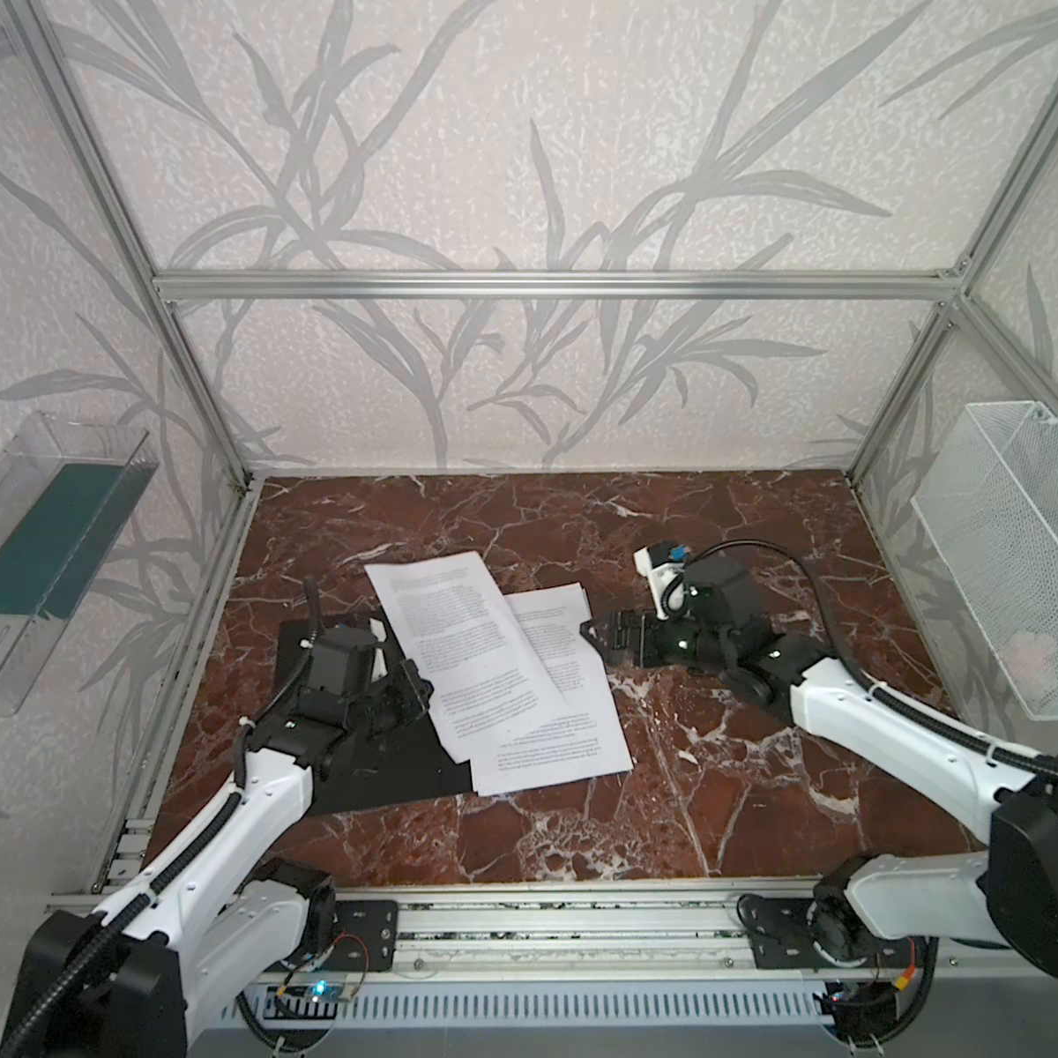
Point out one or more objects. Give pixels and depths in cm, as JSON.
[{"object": "green circuit board", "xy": [329, 992], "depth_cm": 71.8}, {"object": "aluminium cage frame", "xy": [138, 877], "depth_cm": 45.5}]
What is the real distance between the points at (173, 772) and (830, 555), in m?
1.08
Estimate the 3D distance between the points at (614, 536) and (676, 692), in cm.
30.3
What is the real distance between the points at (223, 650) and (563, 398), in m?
0.70
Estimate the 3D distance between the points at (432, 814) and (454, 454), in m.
0.66
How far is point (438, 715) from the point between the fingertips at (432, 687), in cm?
3.8
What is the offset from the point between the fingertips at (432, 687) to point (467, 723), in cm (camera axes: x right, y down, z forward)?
4.6, 5.1, 0.9
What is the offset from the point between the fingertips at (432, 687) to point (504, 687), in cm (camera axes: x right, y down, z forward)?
9.4, 1.7, 6.9
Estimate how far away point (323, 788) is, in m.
0.61
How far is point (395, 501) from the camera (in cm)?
119.9
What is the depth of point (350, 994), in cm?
71.4
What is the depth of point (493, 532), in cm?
115.1
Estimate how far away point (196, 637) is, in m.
1.04
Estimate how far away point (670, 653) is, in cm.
73.4
